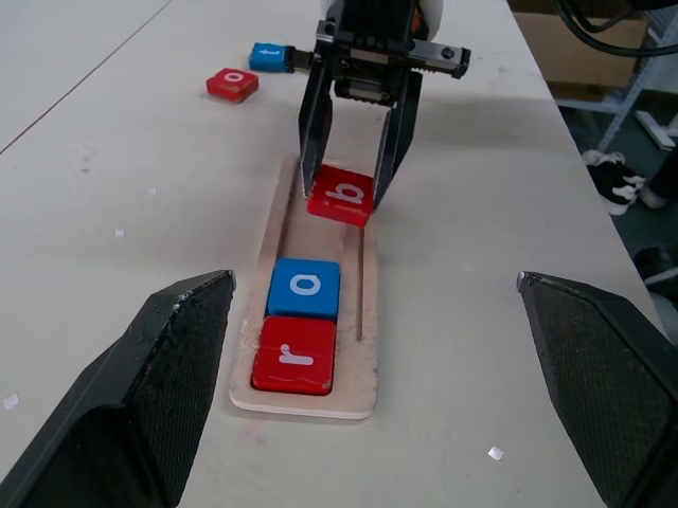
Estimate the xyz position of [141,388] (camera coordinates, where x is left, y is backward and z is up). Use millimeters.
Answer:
(28, -60, -19)

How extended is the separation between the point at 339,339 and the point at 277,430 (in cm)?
4.6

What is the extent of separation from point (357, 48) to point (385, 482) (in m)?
0.184

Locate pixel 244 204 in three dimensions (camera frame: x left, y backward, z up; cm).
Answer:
(5.3, -23.5, 3.0)

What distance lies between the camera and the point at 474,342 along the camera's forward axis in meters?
0.191

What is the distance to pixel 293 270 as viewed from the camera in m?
0.200

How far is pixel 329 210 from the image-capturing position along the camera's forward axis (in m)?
0.201

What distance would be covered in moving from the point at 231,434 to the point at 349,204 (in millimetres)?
111

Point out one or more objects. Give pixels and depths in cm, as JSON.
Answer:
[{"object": "blue block", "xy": [270, 55], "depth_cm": 35.1}]

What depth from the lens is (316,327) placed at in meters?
0.180

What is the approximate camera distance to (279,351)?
0.563ft

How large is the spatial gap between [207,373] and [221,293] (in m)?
0.018

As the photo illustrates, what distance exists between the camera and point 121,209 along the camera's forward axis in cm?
22.5

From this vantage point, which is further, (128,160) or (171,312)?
(128,160)

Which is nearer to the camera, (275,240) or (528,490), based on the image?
(528,490)

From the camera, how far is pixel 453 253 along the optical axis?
0.228m

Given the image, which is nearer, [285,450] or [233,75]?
[285,450]

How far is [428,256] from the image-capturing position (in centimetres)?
22.4
